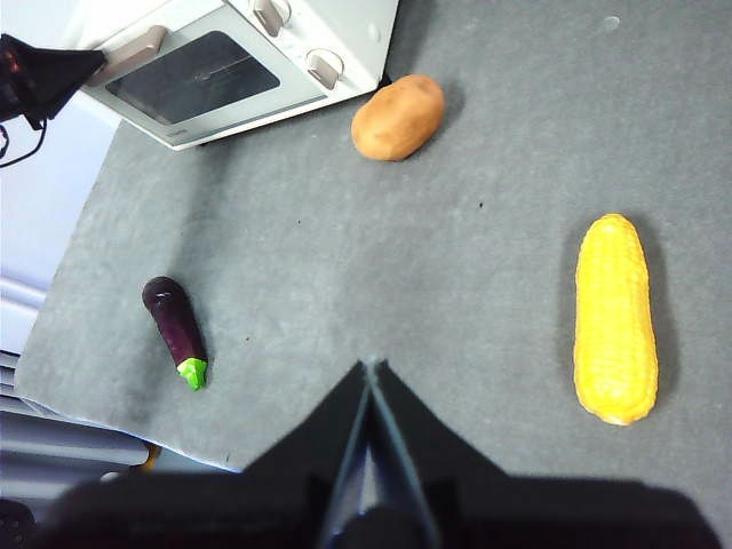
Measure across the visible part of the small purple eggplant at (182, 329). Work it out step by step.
Actual size ≈ 3.8 cm
Opposite edges: (164, 339), (196, 323)
Apparent size = √((196 - 164)² + (339 - 323)²) = 36 px
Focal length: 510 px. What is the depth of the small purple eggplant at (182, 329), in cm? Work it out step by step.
Depth = focal length · actual size / apparent size = 510 · 3.8 / 36 = 53.8 cm
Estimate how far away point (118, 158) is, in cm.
89.9
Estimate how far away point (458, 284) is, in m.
0.418
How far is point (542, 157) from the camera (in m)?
0.416
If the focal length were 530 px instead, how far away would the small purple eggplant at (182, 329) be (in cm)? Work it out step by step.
Depth = focal length · actual size / apparent size = 530 · 3.8 / 36 = 55.9 cm
